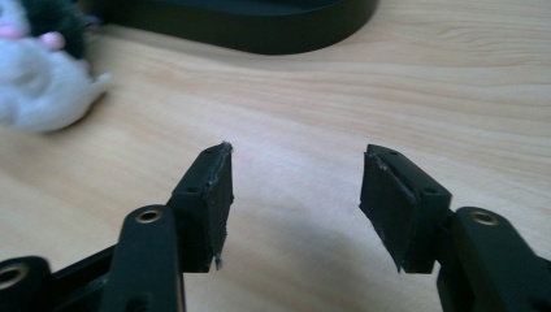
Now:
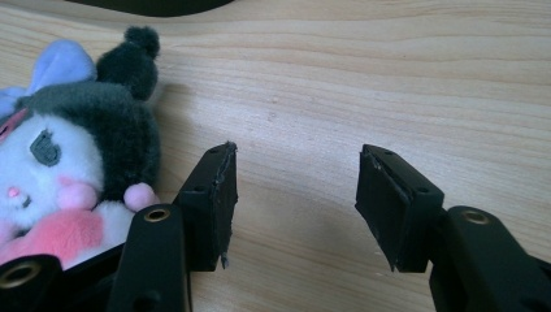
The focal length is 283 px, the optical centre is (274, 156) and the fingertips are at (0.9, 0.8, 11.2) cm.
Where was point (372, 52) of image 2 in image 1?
[468, 95]
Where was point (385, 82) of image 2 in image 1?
[484, 121]
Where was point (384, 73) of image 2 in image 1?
[483, 113]
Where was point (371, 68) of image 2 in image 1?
[468, 108]
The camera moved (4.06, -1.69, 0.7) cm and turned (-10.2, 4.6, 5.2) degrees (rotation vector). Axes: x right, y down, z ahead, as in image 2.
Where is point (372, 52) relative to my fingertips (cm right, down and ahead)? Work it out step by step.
Match in image 1: (468, 95)
Lens distortion: small
With the camera's turn undone = (468, 95) rotated by (10.2, -4.6, -5.2) degrees = (438, 27)
Disparity in x = 438 - 372 = 66 px
Pixels from centre = 438 - 274 = 164 px
Depth = (focal length * move right - pixels from centre * move ahead) / disparity = (283 * 4.06 - 164 * 0.7) / 66 = (1148.98 - 114.8) / 66 = 1034.18 / 66 = 15.7 cm
Right of the camera = (x - centre x) * depth / focal length = (372 - 274) * 15.7 / 283 = 5.4 cm
Down from the camera = (y - centre y) * depth / focal length = (52 - 156) * 15.7 / 283 = -5.8 cm
From the fingertips = (right, down, depth) - fingertips = (5.4, -5.8, 15.7) - (0.9, 0.8, 11.2) = (4.5, -6.6, 4.5) cm
Between the fingers? no
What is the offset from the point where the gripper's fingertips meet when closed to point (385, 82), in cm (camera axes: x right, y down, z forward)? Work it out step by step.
Match in image 1: (484, 121)
Lens distortion: small
With the camera's turn undone = (484, 121) rotated by (10.2, -4.6, -5.2) degrees = (453, 54)
Disparity in x = 453 - 385 = 68 px
Pixels from centre = 453 - 274 = 179 px
Depth = (focal length * move right - pixels from centre * move ahead) / disparity = (283 * 4.06 - 179 * 0.7) / 68 = (1148.98 - 125.3) / 68 = 1023.68 / 68 = 15.1 cm
Right of the camera = (x - centre x) * depth / focal length = (385 - 274) * 15.1 / 283 = 5.9 cm
Down from the camera = (y - centre y) * depth / focal length = (82 - 156) * 15.1 / 283 = -3.9 cm
From the fingertips = (right, down, depth) - fingertips = (5.9, -3.9, 15.1) - (0.9, 0.8, 11.2) = (5.0, -4.7, 3.9) cm
Between the fingers? no
